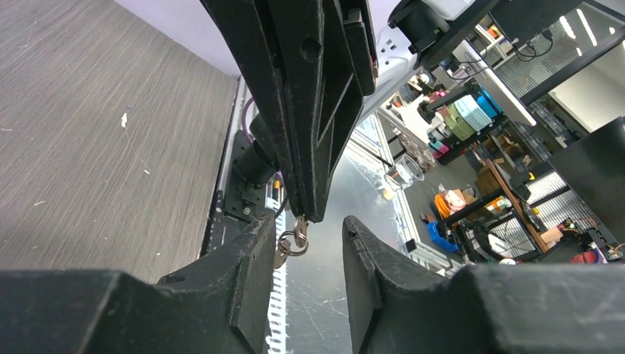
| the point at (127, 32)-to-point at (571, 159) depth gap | 251.7 centimeters. |
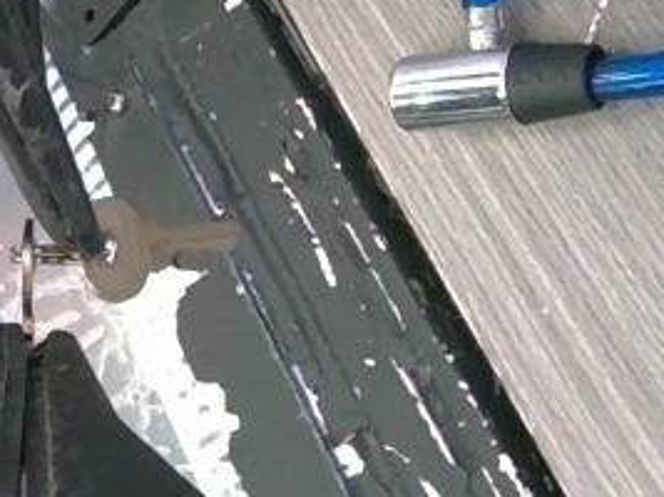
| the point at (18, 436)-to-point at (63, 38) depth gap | 37.5 centimeters. |
